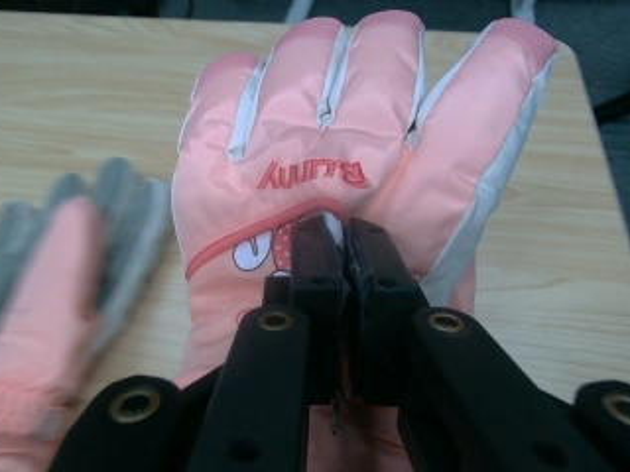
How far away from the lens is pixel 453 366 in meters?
0.061

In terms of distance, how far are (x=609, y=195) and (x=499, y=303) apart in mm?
117

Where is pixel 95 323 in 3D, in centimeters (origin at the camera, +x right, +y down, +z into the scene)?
(-11.2, 4.5, 21.1)

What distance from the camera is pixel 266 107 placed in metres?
0.150

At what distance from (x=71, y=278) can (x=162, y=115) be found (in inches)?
7.20

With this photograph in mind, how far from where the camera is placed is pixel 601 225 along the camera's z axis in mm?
276

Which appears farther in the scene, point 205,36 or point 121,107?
point 205,36

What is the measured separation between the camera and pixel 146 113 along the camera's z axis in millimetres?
345

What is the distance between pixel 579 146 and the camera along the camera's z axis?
0.314 meters

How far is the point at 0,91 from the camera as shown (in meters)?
0.367

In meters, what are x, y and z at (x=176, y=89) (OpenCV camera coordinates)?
(-0.119, -0.126, 0.360)

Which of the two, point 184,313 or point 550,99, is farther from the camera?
point 550,99

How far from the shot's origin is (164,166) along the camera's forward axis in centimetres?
31.1

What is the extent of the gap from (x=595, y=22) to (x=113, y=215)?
175.9cm

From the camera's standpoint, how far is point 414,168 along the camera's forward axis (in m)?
0.125

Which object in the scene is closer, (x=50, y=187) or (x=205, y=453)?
(x=205, y=453)

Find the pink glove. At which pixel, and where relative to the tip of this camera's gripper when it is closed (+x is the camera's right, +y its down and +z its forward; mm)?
(369, 138), offset (13, -36, 17)

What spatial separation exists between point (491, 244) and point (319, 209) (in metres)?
0.183
